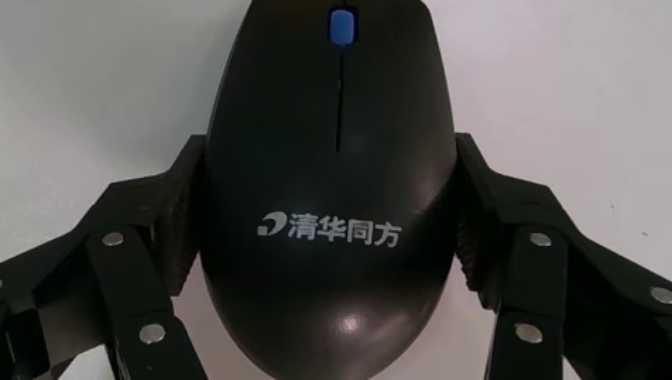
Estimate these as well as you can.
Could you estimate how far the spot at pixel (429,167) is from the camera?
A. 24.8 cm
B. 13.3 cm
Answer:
B
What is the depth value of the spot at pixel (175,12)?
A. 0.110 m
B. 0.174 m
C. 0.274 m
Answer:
B
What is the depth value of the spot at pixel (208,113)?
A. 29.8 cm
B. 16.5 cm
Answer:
B
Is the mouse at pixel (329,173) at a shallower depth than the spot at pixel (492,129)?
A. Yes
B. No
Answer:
A
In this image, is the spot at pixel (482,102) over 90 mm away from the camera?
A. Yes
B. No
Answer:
A
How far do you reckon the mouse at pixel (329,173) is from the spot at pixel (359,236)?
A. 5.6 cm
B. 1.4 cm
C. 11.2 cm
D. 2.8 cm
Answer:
B
